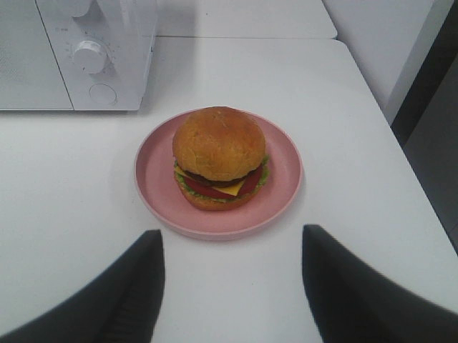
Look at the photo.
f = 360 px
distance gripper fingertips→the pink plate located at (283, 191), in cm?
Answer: ~32.3 cm
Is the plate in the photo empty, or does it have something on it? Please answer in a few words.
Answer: It has something on it.
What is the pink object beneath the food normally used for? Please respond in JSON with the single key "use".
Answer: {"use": "holding or serving food"}
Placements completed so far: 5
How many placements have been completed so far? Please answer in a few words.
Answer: 5 placements.
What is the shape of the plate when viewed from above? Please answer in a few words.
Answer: Round.
